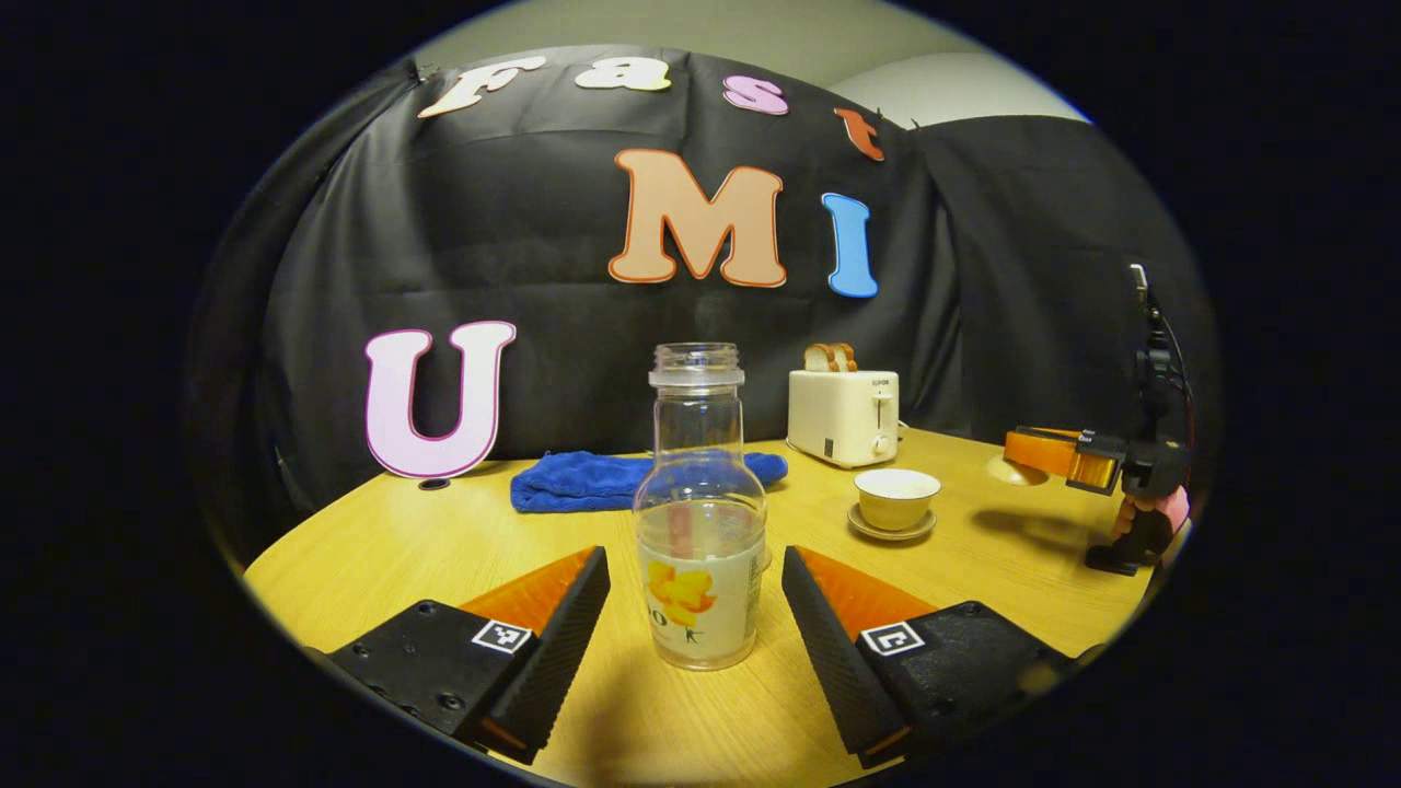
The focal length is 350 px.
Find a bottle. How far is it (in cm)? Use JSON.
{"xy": [697, 499], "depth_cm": 13.1}
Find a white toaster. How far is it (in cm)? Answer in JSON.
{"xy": [844, 403], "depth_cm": 51.9}
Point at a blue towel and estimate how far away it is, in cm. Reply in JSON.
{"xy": [576, 479], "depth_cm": 41.2}
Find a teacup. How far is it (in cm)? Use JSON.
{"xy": [898, 516], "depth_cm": 26.5}
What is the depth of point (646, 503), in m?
0.14
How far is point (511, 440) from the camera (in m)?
0.59
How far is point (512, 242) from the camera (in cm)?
53.8
